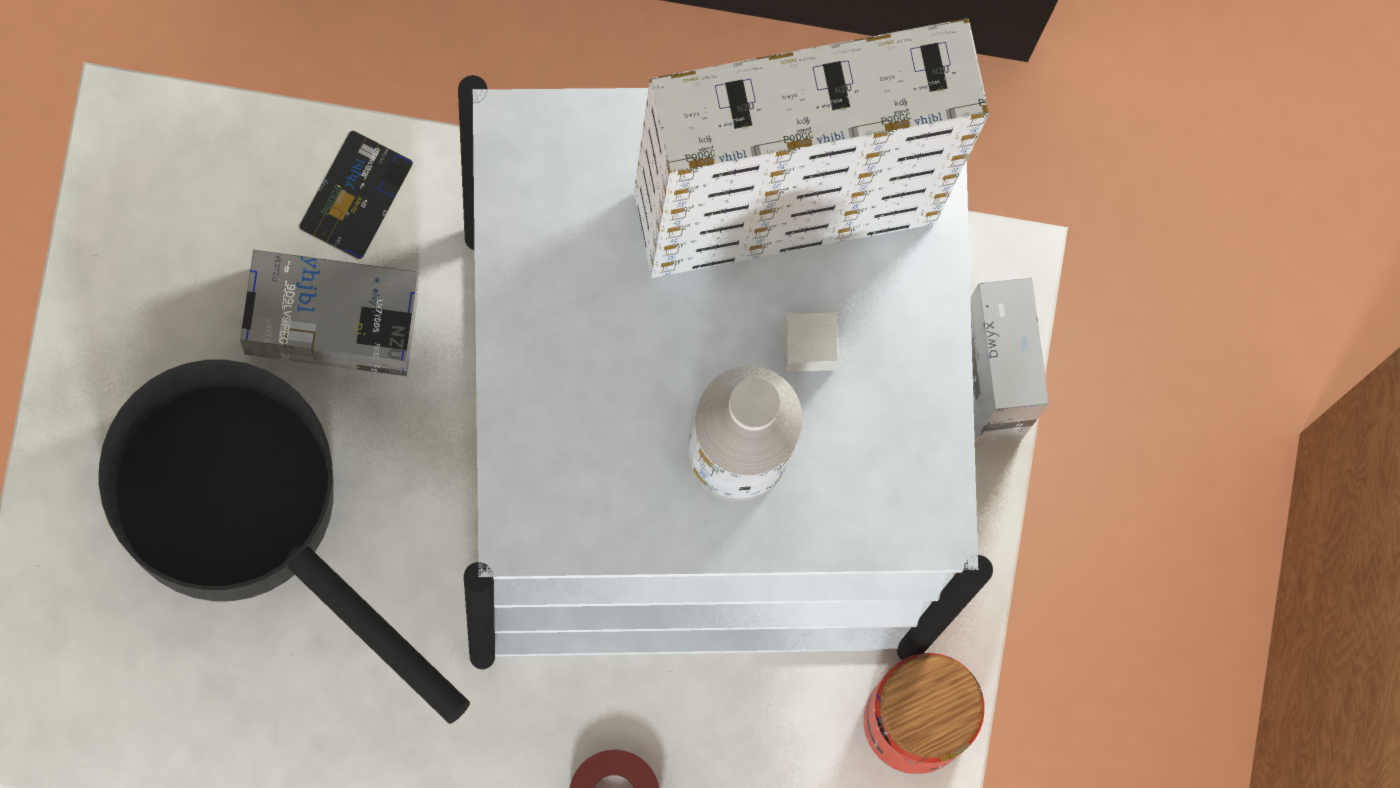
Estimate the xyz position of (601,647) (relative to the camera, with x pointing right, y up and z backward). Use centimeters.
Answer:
(-7.3, -18.9, -340.8)

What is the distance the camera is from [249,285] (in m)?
3.385

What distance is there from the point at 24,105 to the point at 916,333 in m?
1.530

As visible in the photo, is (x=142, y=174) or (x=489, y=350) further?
(x=142, y=174)

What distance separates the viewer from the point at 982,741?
3.421 meters

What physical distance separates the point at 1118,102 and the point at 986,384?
40.93 inches

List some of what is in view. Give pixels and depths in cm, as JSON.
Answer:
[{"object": "block", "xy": [810, 341], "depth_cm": 291.7}, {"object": "box", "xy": [1006, 361], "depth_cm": 328.8}]

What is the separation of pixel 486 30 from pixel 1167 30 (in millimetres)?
641

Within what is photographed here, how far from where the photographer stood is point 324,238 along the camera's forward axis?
3459 mm

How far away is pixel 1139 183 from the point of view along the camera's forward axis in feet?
14.076

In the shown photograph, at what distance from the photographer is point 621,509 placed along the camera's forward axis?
2.928 metres

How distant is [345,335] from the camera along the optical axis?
133.17 inches

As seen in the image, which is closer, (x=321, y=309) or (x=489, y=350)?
(x=489, y=350)

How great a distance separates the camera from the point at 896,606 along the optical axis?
3.257 metres

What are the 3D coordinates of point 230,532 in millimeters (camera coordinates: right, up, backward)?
(-350, -103, -3418)

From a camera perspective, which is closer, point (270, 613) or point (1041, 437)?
point (270, 613)

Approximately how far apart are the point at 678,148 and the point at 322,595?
2.599 ft

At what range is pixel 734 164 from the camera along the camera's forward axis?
2.638 metres
